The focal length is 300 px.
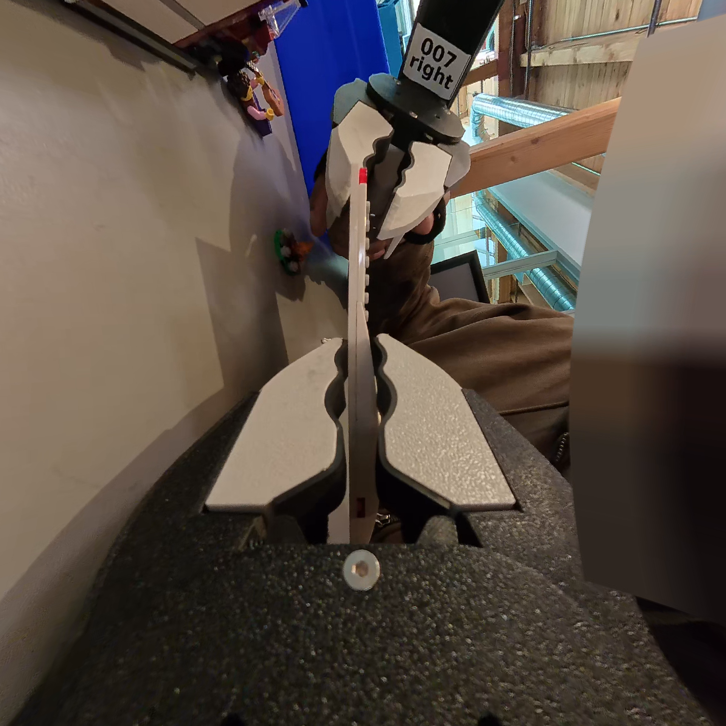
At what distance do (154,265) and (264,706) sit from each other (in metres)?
0.12

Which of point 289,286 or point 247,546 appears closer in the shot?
point 247,546

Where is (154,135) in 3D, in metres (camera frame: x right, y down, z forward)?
(-0.082, -0.089, 0.119)

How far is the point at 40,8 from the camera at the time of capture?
0.282 feet

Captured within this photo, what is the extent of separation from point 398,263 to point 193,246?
0.25 metres

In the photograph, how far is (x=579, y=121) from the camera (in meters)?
1.42

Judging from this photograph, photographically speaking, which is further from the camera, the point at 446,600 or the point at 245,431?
the point at 245,431

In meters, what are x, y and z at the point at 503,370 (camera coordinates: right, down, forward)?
(0.154, 0.009, 0.334)

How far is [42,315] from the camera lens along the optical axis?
7.2 centimetres

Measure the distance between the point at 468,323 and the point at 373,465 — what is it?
0.33 meters

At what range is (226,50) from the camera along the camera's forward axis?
0.16m

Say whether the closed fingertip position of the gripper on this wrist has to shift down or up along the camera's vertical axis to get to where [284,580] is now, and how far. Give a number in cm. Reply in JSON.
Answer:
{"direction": "down", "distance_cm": 4.4}

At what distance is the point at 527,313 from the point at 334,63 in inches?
13.38

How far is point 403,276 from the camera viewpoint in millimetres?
359

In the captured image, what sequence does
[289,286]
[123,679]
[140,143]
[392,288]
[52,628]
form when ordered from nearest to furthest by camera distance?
[123,679] → [52,628] → [140,143] → [289,286] → [392,288]

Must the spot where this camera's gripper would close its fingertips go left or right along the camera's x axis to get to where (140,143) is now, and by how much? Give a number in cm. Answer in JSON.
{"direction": "left", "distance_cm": 8.1}

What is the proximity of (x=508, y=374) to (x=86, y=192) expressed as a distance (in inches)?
13.74

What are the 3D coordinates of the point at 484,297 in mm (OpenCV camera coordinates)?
(326, -176, 819)

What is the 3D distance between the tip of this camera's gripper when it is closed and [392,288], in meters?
0.25

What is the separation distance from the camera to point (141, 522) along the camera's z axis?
60 millimetres

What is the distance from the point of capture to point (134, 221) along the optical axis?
4.03 inches

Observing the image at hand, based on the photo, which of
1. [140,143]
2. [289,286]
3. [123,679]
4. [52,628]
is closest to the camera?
[123,679]

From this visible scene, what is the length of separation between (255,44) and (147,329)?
0.558 ft

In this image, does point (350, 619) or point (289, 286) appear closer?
point (350, 619)

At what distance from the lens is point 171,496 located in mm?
65

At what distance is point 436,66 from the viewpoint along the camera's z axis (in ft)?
0.67

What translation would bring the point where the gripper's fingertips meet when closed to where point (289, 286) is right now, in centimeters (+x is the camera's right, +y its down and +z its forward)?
(-5.2, -4.6, 7.7)
